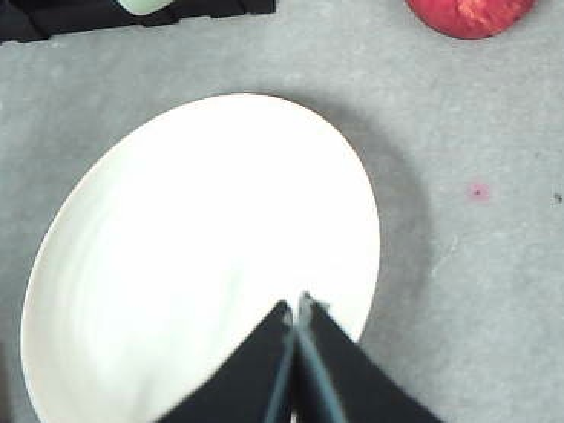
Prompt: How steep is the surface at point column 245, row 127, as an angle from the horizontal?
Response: 52°

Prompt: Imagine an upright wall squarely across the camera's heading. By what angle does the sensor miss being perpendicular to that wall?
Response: 26°

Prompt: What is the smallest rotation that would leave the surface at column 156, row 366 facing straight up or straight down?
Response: 1°

